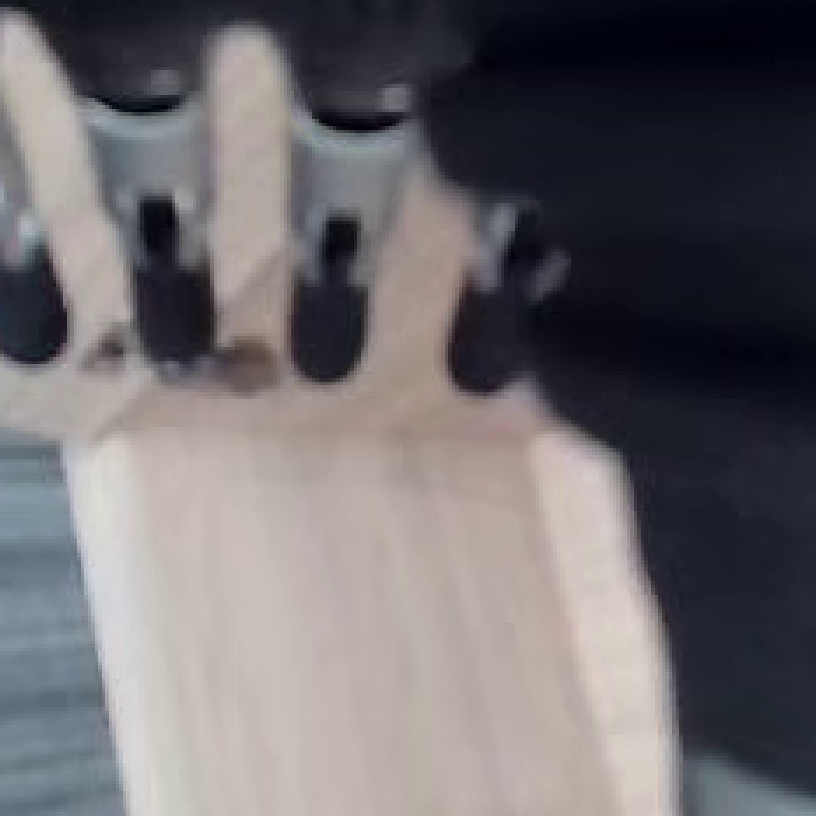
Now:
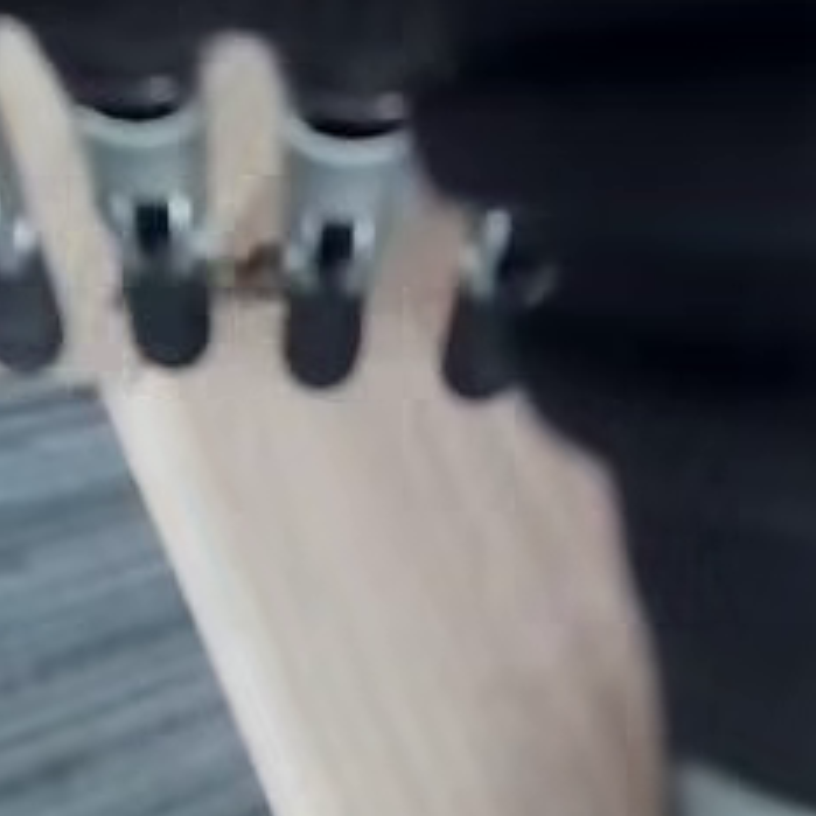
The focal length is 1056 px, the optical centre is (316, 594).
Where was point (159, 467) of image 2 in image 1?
[103, 531]
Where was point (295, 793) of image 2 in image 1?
out of view
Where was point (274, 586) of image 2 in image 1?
[192, 678]
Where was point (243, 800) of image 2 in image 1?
out of view
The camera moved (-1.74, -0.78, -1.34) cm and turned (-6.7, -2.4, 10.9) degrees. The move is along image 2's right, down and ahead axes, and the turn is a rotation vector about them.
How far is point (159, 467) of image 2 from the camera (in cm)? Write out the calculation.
Same point in image 1: (103, 531)
Lens distortion: small
With the camera's turn undone = (103, 531) rotated by (6.7, 2.4, -10.9) degrees = (126, 445)
Parallax in x = 126 - 159 = -33 px
Pixels from centre = 126 - 316 = -190 px
Depth = (focal length · move right - pixels from centre · move ahead) / parallax = (1056 · (-1.74) - (-190) · (-1.34)) / (-33) = (-1837.44 - 254.6) / (-33) = -2092.04 / (-33) = 63.4 cm
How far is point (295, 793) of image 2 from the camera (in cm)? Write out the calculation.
Same point in image 1: out of view, so can't triangulate
Depth ≈ 61.6 cm
